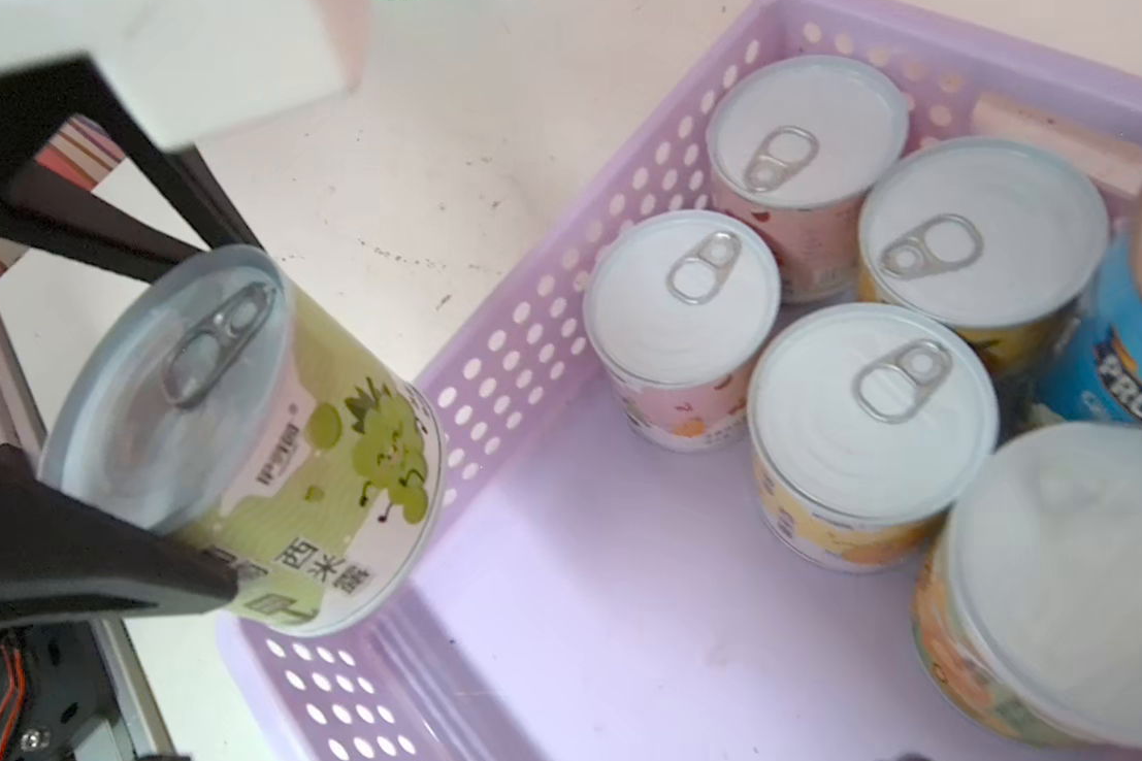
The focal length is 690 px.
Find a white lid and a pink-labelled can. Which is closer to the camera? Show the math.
White lid: pixel (877, 445), depth ≈ 22.9 cm
Pink-labelled can: pixel (684, 287), depth ≈ 27.8 cm
Depths: 22.9 < 27.8
Closer: white lid
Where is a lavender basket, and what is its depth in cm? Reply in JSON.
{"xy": [588, 742], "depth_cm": 27.6}
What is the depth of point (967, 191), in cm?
25.6
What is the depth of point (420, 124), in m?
0.456
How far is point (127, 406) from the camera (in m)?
0.162
